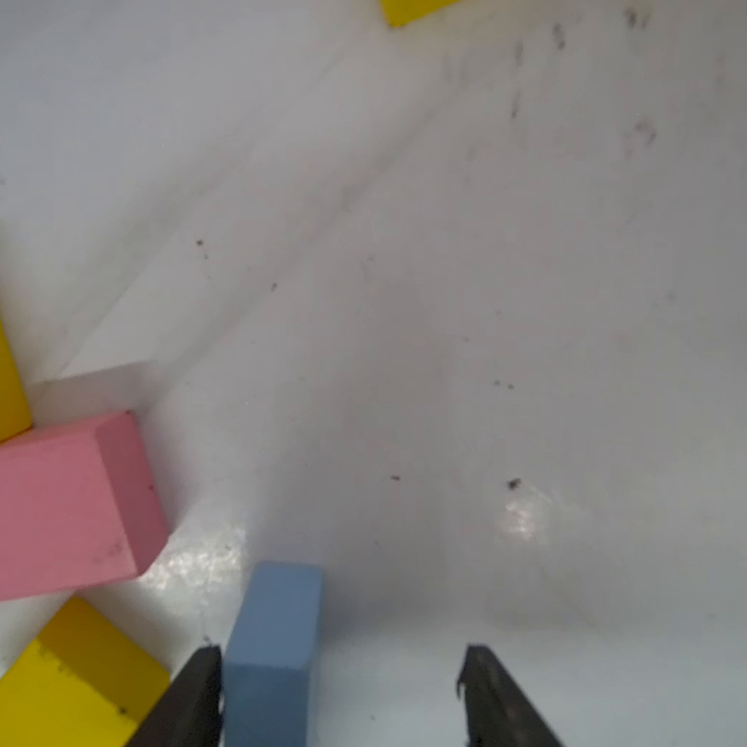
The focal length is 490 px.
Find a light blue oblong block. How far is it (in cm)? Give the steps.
Location: (270, 654)
Opposite edges: (224, 707), (311, 712)
Span in pixels = √((311 − 224)² + (712 − 707)²) = 87 px
Actual span ≈ 1.5 cm
Depth = focal length × actual span ÷ span in pixels = 490 × 1.5 ÷ 87 = 8.4 cm
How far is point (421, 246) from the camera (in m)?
0.092
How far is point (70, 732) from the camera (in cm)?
10.2
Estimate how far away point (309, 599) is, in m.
0.097
